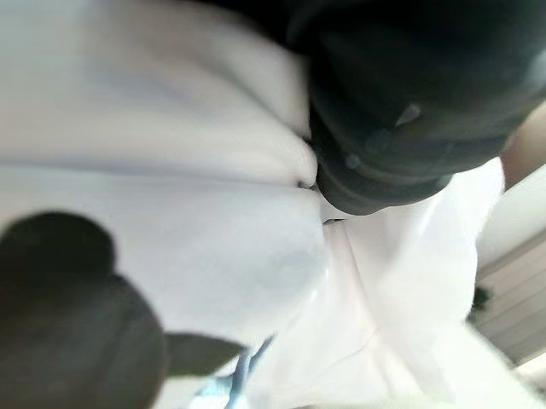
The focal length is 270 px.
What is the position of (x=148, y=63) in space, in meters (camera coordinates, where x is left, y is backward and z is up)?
(0.031, -0.063, 0.037)

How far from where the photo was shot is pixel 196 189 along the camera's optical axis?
0.073 metres

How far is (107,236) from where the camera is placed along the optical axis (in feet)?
0.200

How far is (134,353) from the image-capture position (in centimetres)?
6.9

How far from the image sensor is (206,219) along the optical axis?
0.239 feet

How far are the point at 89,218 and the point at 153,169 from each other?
0.063 ft

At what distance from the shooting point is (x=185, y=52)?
0.208ft

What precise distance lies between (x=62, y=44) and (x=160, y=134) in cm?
2.7

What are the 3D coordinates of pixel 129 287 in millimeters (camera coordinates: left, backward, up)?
(36, -64, -16)

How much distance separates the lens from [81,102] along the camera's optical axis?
0.202 feet

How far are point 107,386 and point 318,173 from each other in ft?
0.247

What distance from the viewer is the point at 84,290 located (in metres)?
0.061

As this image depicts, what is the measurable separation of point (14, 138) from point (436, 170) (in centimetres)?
10.6

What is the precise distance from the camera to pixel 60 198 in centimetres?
6.0

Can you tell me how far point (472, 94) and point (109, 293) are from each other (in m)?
0.088

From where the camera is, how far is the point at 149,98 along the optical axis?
6.4cm

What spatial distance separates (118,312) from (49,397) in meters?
0.020

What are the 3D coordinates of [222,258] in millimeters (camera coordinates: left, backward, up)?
(16, -75, -10)
